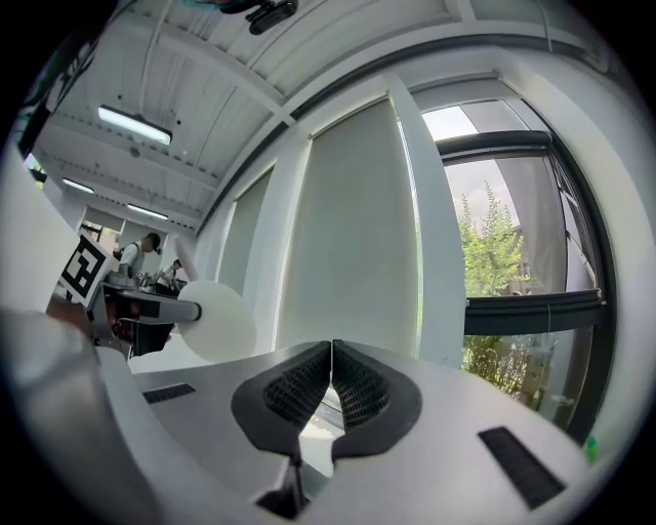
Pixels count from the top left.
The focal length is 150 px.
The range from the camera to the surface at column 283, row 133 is 1367 millimeters.
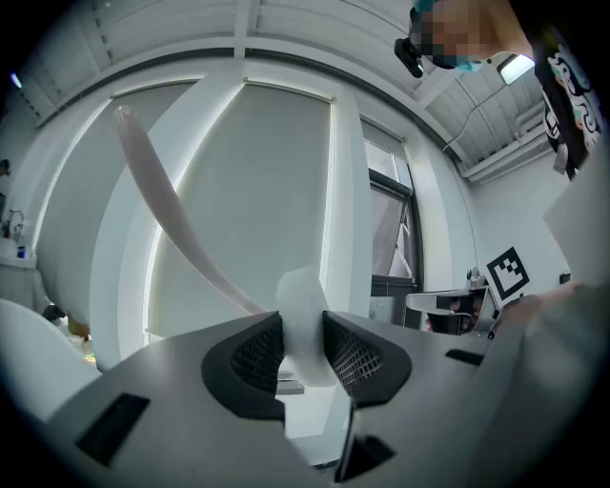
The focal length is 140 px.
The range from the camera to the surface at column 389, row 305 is 1210 millimeters.
